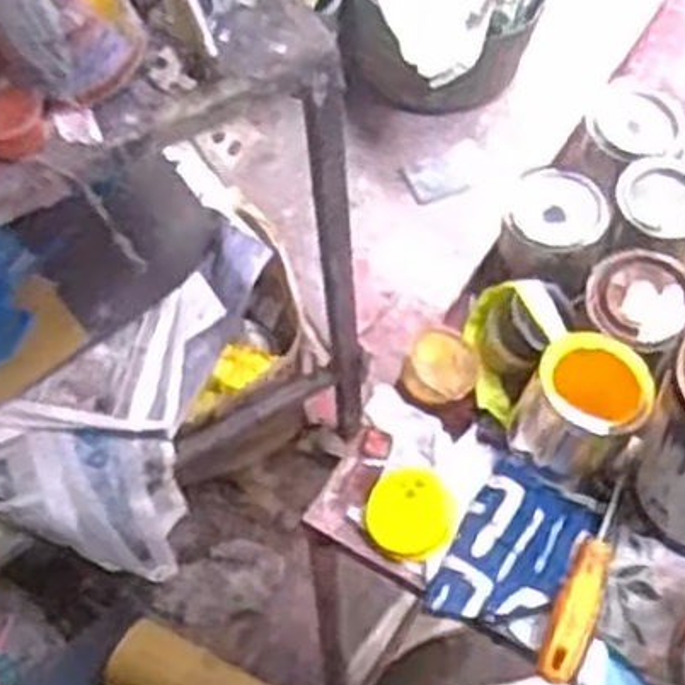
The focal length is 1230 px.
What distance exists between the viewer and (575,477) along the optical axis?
0.782 meters

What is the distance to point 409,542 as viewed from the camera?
77.2 cm

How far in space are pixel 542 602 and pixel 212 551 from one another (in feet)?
2.807

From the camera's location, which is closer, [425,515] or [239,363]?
[425,515]

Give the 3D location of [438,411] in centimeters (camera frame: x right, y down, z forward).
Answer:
(6.5, 4.7, 82.7)

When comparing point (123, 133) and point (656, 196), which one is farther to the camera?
point (123, 133)

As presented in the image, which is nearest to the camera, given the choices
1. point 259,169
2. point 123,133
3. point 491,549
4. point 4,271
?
point 491,549

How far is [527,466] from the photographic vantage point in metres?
0.785

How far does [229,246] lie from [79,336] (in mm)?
192

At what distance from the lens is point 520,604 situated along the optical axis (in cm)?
75.4

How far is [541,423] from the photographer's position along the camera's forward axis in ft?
2.535

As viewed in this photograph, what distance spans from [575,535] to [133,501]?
69.9 cm

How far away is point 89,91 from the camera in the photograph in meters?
0.930

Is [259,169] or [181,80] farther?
[259,169]

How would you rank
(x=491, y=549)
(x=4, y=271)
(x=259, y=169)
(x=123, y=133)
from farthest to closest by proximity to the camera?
(x=259, y=169) → (x=4, y=271) → (x=123, y=133) → (x=491, y=549)

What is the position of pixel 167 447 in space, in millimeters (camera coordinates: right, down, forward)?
(-188, 113, 1347)

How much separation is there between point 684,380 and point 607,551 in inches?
5.17

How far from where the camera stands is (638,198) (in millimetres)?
839

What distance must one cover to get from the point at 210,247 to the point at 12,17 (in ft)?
1.866

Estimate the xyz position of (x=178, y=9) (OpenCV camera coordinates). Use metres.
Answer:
(-0.123, -0.251, 0.945)

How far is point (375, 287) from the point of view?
172.6 centimetres

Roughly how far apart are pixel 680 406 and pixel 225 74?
44.9 centimetres

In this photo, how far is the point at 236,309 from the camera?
1392mm
